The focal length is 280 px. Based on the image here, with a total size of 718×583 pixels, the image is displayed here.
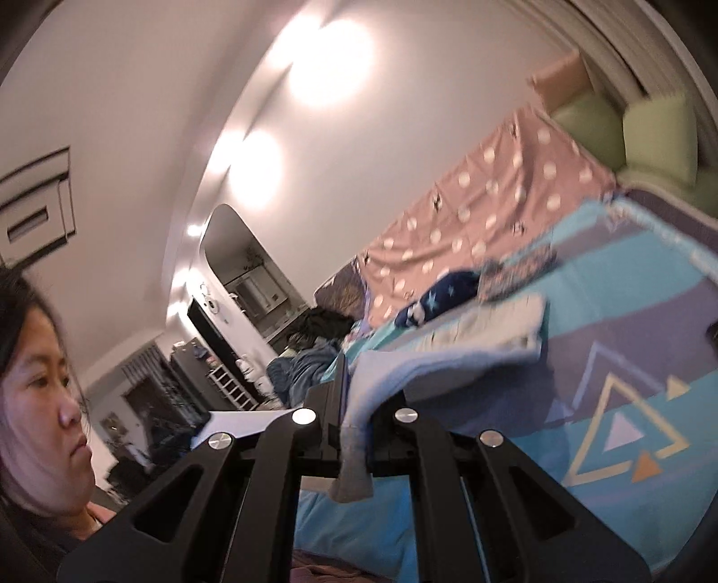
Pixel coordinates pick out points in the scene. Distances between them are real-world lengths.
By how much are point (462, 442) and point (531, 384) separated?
0.312 metres

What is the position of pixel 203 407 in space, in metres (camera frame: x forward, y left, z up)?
(4.056, 2.671, -2.052)

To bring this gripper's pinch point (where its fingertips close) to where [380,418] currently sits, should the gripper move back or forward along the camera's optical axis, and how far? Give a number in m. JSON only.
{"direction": "back", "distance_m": 0.047}

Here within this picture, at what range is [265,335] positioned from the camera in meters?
3.847

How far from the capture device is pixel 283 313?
4.481m

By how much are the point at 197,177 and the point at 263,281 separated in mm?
2480

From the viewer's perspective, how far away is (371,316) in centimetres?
159.2

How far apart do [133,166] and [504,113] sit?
107.81 inches

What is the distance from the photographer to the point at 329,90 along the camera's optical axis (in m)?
1.539

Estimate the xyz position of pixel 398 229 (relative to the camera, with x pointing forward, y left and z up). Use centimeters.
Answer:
(161.7, -25.9, 37.2)

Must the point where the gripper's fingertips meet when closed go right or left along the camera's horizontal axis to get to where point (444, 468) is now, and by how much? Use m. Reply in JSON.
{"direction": "right", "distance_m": 0.021}

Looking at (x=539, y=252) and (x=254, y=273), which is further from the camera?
(x=254, y=273)

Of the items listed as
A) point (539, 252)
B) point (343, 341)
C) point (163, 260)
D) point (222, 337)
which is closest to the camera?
point (539, 252)

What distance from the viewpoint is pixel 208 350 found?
4119 mm

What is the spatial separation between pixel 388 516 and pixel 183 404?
5.427 metres

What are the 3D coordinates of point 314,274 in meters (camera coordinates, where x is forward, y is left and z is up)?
(2.243, 0.331, 0.137)

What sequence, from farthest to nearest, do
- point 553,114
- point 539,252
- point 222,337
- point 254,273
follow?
point 254,273 > point 222,337 > point 553,114 > point 539,252

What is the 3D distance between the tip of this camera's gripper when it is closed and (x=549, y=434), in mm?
251

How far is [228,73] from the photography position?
4.871ft

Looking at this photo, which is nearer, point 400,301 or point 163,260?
point 400,301

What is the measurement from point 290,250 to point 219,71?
166.3 cm

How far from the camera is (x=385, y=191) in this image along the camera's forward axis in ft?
5.442

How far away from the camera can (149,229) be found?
2.421 m

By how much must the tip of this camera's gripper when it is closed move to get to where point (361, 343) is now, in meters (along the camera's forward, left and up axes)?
(1.211, -0.033, -0.219)

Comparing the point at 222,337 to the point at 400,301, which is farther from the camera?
the point at 222,337

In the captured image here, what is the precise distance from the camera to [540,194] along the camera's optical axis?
935mm

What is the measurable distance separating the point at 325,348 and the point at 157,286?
347.9 centimetres
